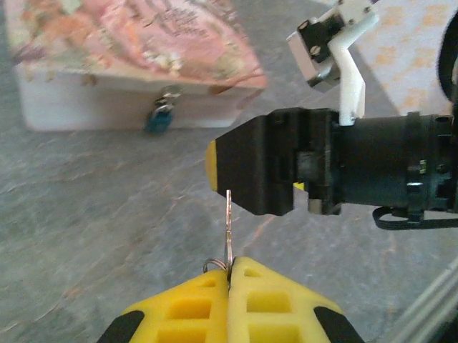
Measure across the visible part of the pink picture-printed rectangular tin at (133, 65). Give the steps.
Physical span ~ 24.2 cm
Edges: (14, 65), (261, 65)
Apparent span = 261 - 14 = 247 px
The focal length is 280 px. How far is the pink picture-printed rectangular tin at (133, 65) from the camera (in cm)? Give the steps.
Distance = focal length * physical span / apparent span = 280 * 24.2 / 247 = 27.4 cm
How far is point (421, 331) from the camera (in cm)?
39.3
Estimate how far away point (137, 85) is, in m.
0.245
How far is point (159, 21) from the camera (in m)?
0.287
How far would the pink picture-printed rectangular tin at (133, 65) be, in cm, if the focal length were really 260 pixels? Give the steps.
Distance = focal length * physical span / apparent span = 260 * 24.2 / 247 = 25.5 cm
